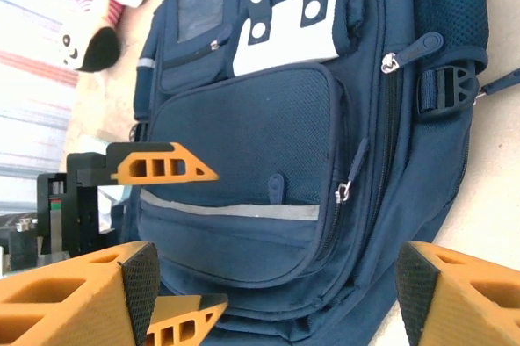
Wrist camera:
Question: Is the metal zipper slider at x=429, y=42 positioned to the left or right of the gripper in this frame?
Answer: Right.

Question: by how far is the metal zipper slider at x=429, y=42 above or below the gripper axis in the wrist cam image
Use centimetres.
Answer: Up by 2.7 centimeters.

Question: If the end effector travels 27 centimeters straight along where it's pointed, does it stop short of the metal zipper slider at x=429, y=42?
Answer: No.

